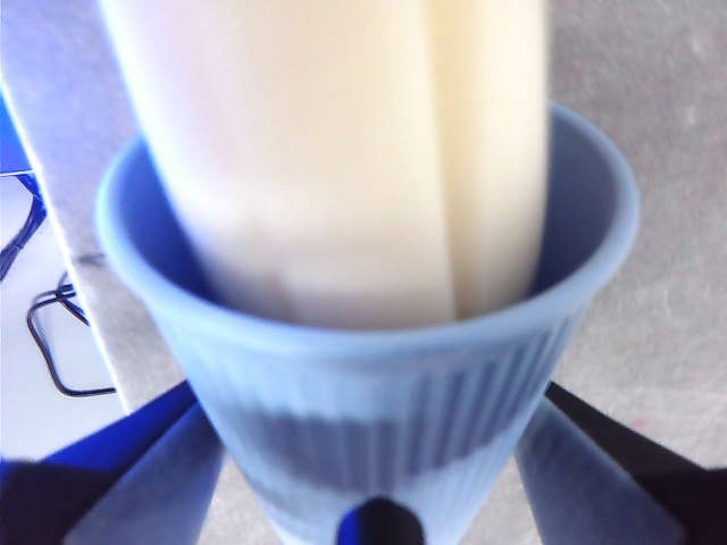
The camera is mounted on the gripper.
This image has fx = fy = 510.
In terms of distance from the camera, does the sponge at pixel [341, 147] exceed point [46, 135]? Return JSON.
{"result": false}
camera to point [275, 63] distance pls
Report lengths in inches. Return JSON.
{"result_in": 4.0}
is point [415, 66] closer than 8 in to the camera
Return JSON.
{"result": true}
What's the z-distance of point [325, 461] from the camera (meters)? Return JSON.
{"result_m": 0.075}
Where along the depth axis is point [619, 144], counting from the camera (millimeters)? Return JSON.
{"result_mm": 196}
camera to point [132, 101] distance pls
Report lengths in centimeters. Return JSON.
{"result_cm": 13.6}
